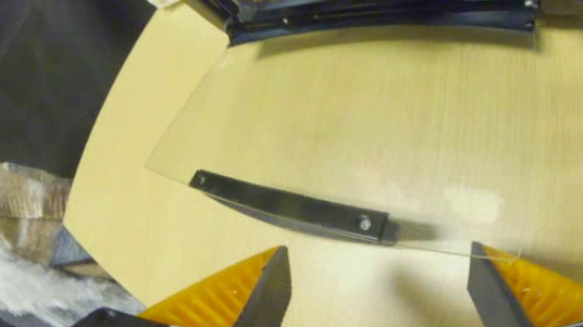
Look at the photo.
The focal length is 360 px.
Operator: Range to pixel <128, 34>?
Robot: 74.2 cm
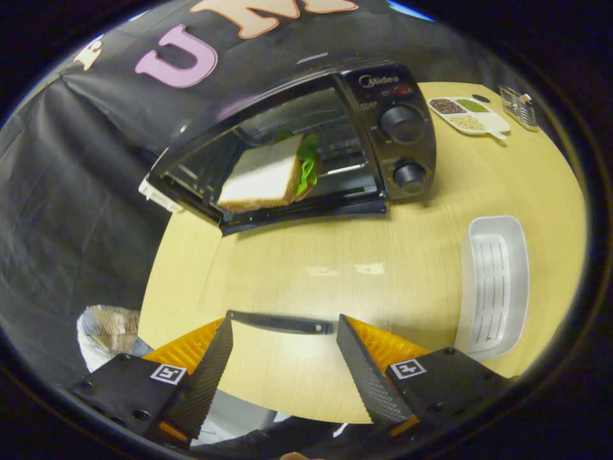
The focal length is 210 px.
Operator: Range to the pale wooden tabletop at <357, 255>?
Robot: 23.7 cm
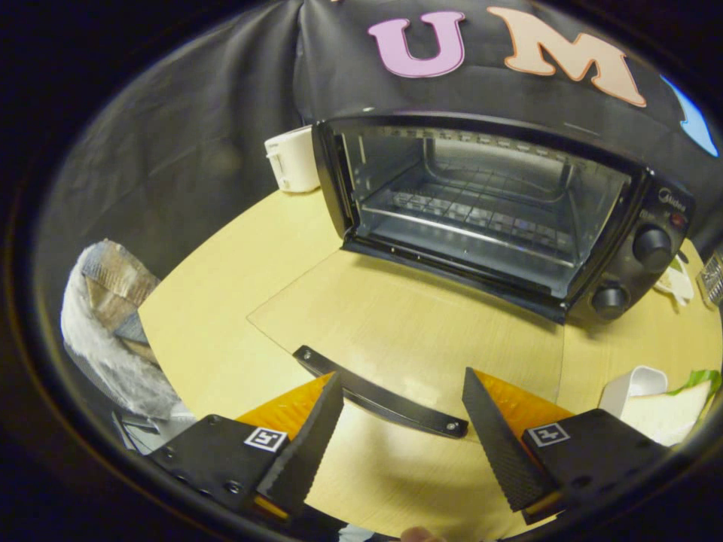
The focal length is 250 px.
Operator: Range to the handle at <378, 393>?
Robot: 17.3 cm
